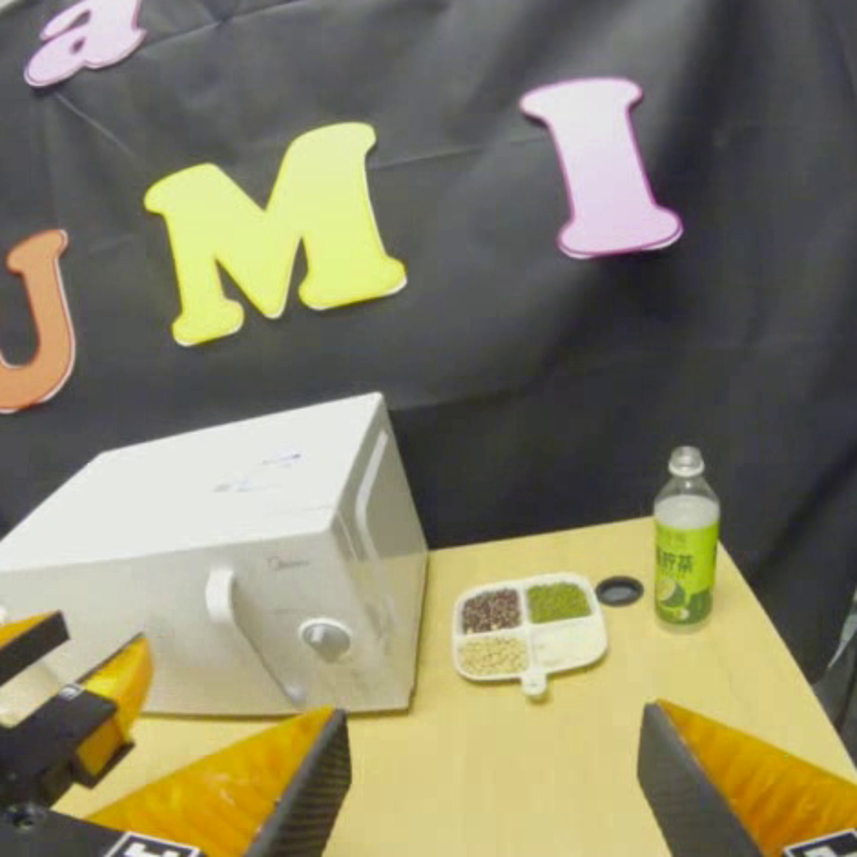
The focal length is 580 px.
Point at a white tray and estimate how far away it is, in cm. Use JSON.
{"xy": [567, 639], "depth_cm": 58.0}
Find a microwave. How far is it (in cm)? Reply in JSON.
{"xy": [227, 538], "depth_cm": 41.2}
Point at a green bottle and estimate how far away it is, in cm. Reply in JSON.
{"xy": [690, 502], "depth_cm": 49.7}
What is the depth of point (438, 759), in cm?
47.3
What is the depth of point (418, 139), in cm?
65.4
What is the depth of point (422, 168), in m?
0.67
